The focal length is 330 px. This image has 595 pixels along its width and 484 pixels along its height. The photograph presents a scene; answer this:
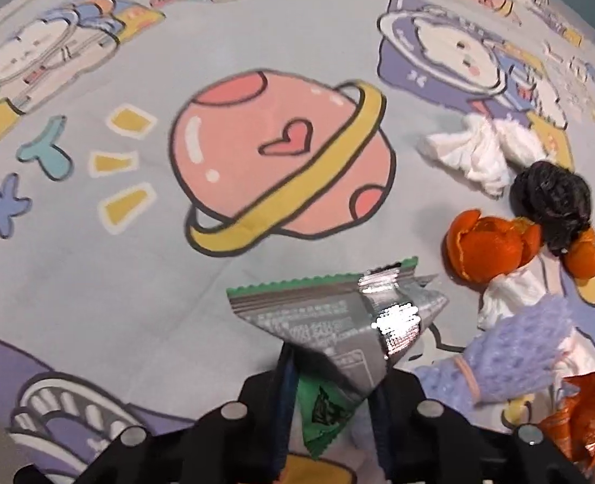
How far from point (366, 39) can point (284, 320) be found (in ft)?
1.017

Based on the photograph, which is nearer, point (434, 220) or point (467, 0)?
point (434, 220)

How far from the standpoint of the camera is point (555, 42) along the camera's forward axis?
1.413ft

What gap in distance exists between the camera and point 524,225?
0.181m

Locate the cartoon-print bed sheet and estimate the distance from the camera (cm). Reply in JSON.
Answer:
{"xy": [112, 277], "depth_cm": 16.2}

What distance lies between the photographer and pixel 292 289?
0.104 m

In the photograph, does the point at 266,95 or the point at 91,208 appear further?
the point at 266,95

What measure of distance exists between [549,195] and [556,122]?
20.5cm

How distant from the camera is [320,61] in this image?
264mm

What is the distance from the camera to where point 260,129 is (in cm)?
21.9

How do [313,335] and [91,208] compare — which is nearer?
[313,335]

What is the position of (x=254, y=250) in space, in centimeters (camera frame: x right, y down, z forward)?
(-2.4, 0.4, 18.2)

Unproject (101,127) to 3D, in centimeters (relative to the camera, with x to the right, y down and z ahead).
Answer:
(-14.4, -8.4, 20.3)

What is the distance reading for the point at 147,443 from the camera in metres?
0.063

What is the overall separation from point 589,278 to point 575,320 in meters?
0.046

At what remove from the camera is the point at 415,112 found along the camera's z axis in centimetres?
25.3

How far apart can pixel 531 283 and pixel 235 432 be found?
18.0cm

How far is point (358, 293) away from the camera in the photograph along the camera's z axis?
0.334 ft
